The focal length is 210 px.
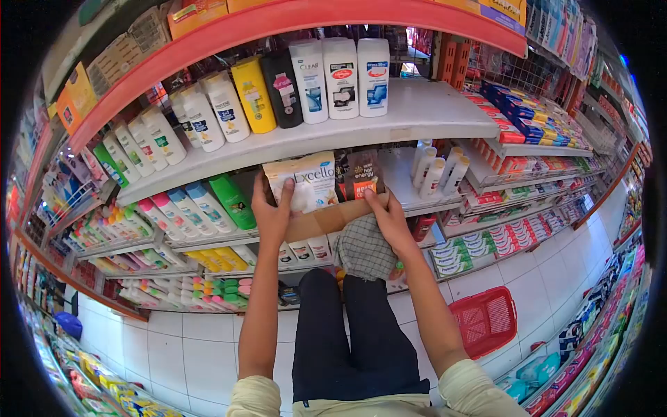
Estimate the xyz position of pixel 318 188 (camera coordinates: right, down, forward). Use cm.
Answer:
(-2.4, -4.3, 36.8)

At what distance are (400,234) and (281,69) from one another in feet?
1.071

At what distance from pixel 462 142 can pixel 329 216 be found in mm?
541

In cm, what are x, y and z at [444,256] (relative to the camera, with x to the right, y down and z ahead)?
(55.0, 20.7, 93.0)

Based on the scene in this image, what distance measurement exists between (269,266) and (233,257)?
37.5 cm

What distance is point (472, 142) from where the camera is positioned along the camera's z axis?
567 millimetres

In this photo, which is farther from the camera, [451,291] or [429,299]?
[451,291]

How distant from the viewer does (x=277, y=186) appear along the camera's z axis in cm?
36.2

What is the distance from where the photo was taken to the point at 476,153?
1.804 feet

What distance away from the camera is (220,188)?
40.0 cm

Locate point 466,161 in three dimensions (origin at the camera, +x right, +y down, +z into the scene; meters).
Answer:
(0.331, -0.128, 0.441)

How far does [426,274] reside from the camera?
33.8 centimetres

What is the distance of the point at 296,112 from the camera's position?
1.034 ft

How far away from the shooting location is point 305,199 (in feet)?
1.222

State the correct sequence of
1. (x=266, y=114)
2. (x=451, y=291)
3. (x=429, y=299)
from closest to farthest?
(x=266, y=114), (x=429, y=299), (x=451, y=291)

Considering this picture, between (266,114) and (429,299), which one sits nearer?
(266,114)

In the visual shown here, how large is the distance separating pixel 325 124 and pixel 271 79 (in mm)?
116

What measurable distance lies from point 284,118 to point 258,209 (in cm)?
16.2

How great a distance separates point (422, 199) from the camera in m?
0.522

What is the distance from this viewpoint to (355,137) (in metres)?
0.317

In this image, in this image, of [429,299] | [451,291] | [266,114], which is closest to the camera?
[266,114]

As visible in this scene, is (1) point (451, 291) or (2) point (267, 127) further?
(1) point (451, 291)

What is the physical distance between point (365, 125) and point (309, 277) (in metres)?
0.429
